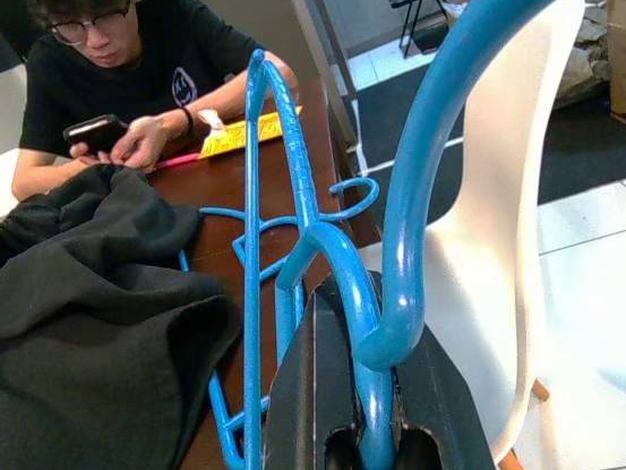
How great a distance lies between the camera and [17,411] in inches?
10.29

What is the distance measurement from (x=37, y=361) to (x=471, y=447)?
0.288 metres

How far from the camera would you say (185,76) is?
92.8 cm

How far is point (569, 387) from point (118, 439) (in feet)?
3.104

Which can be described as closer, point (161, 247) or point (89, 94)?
point (161, 247)

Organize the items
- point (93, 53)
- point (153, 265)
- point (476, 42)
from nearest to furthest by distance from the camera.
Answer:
point (476, 42), point (153, 265), point (93, 53)

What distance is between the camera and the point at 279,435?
0.066 meters

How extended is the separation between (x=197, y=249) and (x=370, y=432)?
37.7cm

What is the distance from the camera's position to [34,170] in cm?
89.3

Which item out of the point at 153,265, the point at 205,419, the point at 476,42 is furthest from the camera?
the point at 153,265

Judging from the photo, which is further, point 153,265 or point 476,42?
point 153,265

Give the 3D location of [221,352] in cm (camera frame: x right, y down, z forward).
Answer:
(-5.7, 7.2, 28.5)

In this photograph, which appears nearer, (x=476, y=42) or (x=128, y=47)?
(x=476, y=42)

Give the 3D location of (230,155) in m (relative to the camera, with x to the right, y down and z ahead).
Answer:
(-0.115, -0.109, 0.637)

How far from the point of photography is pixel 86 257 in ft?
1.040

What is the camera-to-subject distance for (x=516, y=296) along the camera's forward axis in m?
0.403

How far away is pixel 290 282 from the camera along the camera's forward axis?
126 mm

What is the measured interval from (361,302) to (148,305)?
0.807 ft

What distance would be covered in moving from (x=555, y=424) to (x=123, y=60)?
1068 mm

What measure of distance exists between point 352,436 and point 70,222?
45.7 cm

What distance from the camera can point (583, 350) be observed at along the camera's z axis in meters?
0.991

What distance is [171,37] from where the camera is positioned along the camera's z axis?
89.3cm

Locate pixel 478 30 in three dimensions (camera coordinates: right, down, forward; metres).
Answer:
(0.020, -0.025, 0.055)
